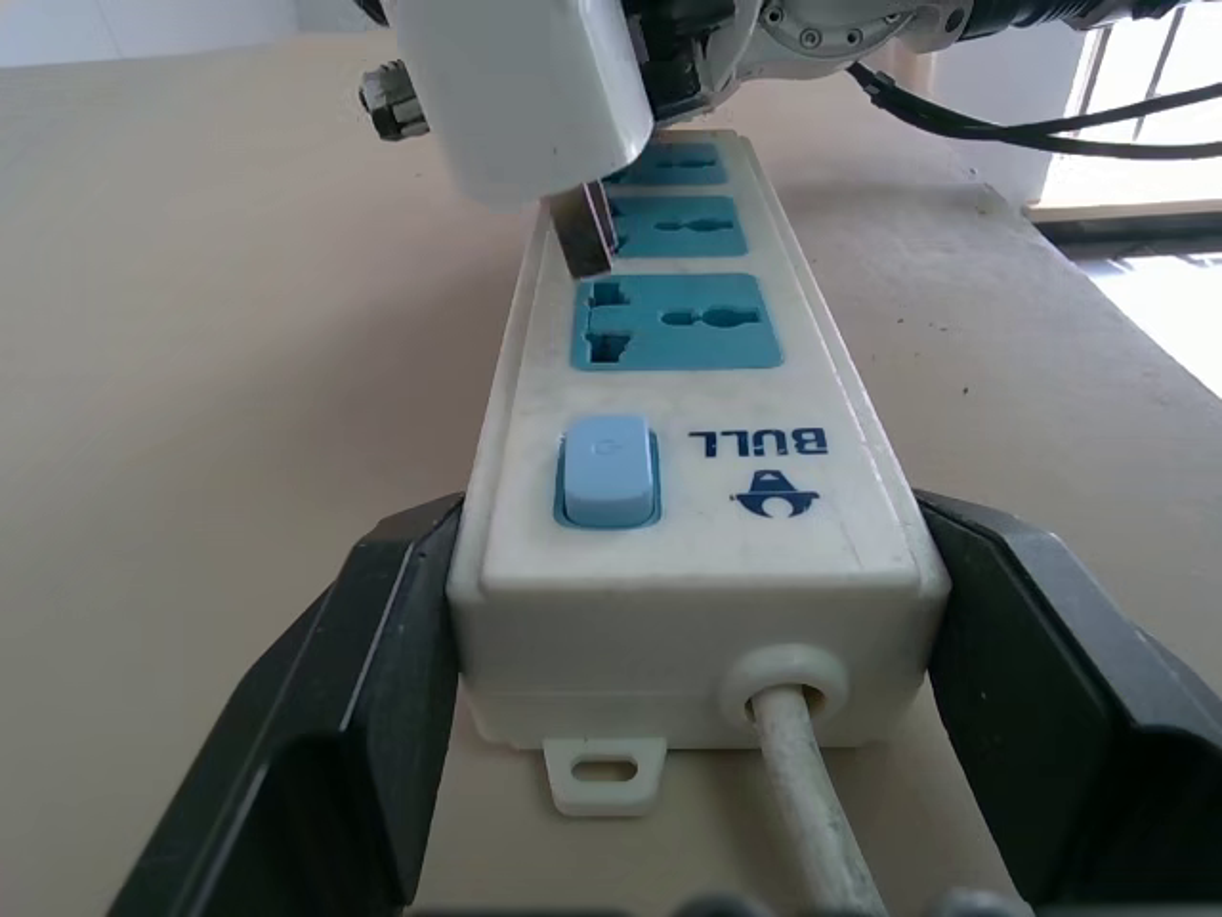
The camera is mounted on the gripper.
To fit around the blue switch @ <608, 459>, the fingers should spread 0.011 metres.
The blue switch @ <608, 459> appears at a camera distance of 0.092 metres.
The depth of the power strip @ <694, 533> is 0.088 metres.
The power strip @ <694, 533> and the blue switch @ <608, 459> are 0.014 metres apart.
